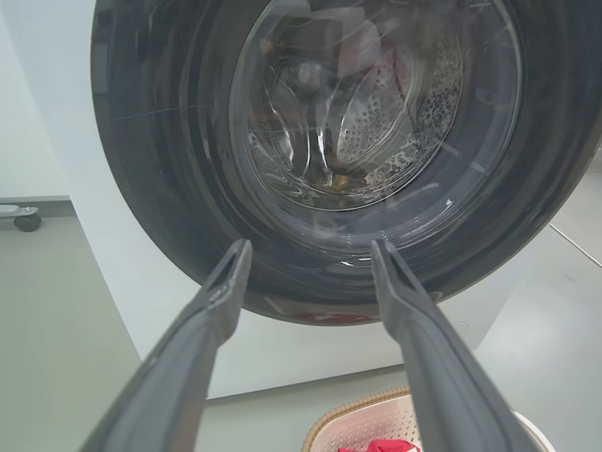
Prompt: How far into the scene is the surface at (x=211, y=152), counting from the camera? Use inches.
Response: ~11.2 inches

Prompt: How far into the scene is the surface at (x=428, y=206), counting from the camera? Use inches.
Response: ~15.1 inches

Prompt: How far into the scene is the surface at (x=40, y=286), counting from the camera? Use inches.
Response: ~25.1 inches

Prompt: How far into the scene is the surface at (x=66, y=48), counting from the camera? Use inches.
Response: ~8.8 inches

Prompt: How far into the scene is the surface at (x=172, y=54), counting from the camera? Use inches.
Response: ~9.0 inches

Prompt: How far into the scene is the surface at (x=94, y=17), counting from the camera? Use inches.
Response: ~7.9 inches

